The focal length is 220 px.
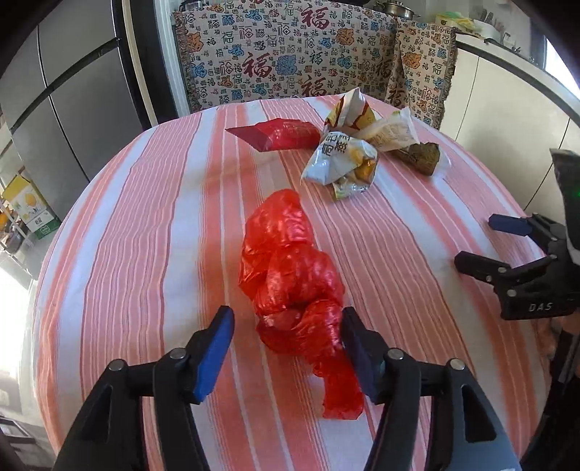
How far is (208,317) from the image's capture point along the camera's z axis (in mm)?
135

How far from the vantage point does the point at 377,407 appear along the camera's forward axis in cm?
9.8

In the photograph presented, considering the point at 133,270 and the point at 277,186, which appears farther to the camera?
the point at 277,186

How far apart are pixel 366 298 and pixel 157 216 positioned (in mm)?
198

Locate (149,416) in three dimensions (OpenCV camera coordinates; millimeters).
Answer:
(-89, 109, 92)

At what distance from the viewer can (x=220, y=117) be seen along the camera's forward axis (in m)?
0.323

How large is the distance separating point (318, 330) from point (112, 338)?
152mm

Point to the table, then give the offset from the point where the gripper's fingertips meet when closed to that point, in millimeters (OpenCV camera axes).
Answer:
(145, 224), offset (-136, -57, 54)

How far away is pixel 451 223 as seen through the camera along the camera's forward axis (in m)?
0.178

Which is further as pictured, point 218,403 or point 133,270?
point 133,270

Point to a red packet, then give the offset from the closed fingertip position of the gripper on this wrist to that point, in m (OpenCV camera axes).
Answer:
(279, 134), offset (-0.005, -0.132, 0.043)

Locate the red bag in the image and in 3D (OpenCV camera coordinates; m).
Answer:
[293, 275], at (0.004, 0.014, 0.111)

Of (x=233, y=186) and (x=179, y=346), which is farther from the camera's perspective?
(x=233, y=186)

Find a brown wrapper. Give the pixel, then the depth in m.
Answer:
(420, 157), 0.210 m

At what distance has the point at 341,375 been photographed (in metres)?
0.092

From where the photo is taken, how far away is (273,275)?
0.114 metres

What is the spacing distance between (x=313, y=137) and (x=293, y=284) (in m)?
0.155

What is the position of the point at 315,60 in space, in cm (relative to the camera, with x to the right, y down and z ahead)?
(12.2, -77.7, 67.1)

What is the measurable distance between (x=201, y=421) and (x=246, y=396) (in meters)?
0.034

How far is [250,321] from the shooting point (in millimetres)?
134

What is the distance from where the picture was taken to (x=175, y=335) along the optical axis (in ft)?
0.416
